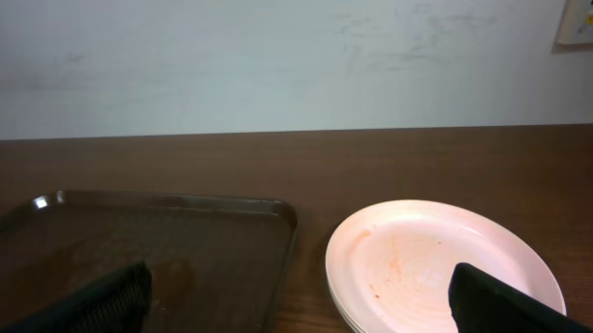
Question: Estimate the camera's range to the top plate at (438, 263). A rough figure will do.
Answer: Depth: 30 cm.

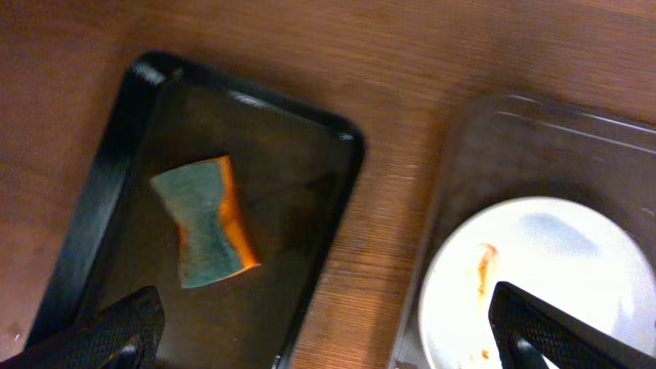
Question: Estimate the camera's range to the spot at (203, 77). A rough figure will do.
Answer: Depth: 27 cm.

